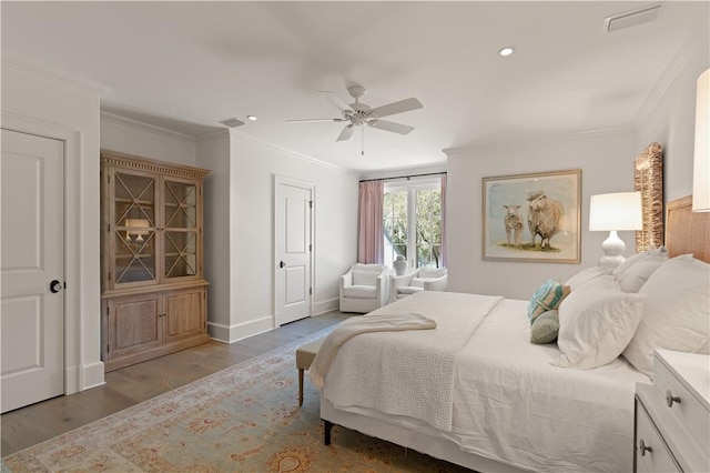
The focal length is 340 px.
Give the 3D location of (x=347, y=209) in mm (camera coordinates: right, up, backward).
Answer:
(-141, 530, -6598)

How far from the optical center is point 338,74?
271cm

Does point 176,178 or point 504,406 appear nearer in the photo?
point 504,406

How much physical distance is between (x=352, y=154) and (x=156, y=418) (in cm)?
412

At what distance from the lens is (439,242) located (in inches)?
245

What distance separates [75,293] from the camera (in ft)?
9.55

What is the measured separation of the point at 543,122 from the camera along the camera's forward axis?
3.85 m

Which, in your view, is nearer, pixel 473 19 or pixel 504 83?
pixel 473 19

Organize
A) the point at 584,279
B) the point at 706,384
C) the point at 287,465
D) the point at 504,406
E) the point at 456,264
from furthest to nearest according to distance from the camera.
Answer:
the point at 456,264, the point at 584,279, the point at 287,465, the point at 504,406, the point at 706,384

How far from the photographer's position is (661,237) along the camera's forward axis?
9.33ft

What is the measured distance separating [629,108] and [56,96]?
5.26 metres

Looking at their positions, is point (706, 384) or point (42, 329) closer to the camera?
point (706, 384)

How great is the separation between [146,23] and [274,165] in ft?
9.35

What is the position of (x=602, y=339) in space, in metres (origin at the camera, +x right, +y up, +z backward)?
(1.13, -0.47, -1.54)

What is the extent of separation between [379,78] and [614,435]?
2.66 m

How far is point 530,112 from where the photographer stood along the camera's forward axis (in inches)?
140

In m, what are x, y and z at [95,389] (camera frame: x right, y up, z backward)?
(-2.27, -1.34, -2.96)

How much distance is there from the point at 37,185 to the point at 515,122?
181 inches

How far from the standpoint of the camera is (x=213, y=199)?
443 cm

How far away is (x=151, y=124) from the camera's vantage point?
13.0 ft

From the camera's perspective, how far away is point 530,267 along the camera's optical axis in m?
4.55

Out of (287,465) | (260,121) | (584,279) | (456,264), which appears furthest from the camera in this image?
(456,264)

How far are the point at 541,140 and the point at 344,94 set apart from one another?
2866 millimetres
